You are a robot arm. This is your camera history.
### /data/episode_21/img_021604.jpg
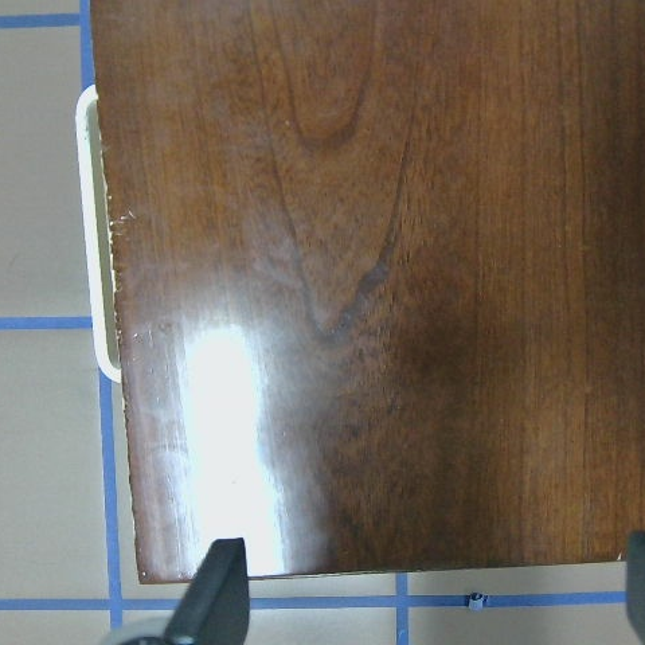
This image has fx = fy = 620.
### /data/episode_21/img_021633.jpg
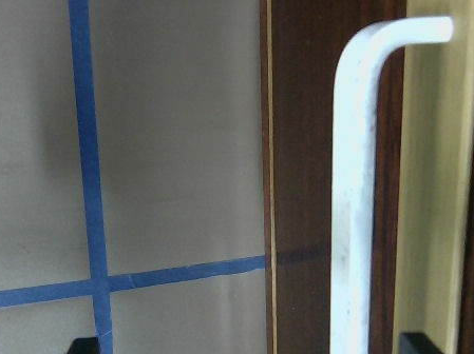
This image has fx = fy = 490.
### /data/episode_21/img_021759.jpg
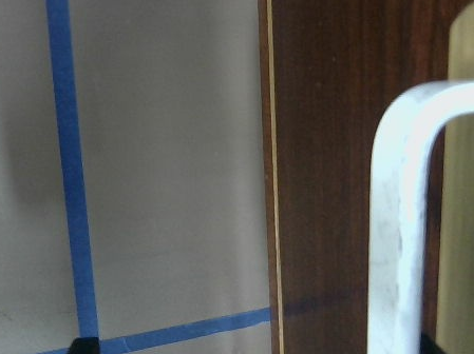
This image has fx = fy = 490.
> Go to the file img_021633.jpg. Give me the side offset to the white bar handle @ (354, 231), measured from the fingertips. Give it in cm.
Estimate: 3.2 cm right.
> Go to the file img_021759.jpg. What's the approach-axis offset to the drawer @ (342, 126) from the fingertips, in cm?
4.7 cm more.
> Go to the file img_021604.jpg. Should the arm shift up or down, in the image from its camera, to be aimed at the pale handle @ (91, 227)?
In the picture, up.
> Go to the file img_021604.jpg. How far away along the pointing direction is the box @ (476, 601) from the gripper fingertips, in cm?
34.0 cm from the fingertips.
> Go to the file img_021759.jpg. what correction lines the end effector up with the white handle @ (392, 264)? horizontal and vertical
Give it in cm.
Slide 3.4 cm right and 3.8 cm up.
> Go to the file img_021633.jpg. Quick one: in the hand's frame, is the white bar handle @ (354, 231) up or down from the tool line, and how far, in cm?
The white bar handle @ (354, 231) is 4.0 cm up.
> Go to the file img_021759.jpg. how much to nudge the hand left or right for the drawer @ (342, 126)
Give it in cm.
About 4.2 cm right.
